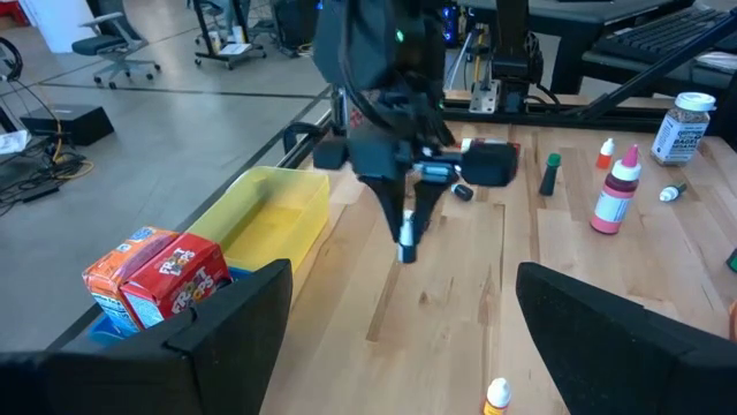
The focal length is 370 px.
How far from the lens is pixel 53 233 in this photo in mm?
1768

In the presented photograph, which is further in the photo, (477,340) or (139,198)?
(139,198)

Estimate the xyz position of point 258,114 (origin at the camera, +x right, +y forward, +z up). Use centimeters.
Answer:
(-76.2, 251.2, 65.8)

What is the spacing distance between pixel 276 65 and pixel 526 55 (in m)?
2.953

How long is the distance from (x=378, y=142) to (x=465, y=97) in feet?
1.608

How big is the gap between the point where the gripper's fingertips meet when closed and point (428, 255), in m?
0.319

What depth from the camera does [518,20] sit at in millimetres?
571

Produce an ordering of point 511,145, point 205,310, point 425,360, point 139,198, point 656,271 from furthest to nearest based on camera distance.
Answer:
1. point 139,198
2. point 656,271
3. point 425,360
4. point 511,145
5. point 205,310

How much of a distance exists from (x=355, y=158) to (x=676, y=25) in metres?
0.744

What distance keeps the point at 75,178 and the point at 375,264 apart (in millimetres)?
2403

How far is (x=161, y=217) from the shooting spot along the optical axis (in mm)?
1786

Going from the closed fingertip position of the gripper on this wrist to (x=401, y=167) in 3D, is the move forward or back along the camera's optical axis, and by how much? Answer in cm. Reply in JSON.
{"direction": "forward", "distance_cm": 16.6}

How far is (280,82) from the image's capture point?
2881 mm

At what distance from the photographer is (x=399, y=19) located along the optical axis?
0.225 meters

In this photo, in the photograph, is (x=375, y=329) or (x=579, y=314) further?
(x=375, y=329)

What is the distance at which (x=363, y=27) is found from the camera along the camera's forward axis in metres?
0.224

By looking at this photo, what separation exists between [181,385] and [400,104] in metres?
0.221

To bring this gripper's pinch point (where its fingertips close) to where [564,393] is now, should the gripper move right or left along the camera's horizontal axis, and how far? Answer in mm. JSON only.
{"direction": "right", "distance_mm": 35}

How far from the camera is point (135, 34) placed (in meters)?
3.192

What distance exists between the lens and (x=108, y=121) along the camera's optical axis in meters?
2.531

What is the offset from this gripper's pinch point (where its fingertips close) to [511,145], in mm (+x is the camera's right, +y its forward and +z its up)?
(92, 160, 67)

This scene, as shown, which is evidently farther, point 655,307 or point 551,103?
point 551,103

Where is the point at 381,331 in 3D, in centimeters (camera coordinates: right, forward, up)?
(1.0, 35.9, -11.5)

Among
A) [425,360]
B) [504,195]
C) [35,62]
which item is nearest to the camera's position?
[425,360]

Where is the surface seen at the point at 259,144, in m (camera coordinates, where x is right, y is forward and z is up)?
(-0.663, 2.212, 0.401)

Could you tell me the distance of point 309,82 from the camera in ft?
9.366

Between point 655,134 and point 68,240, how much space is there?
7.178 ft
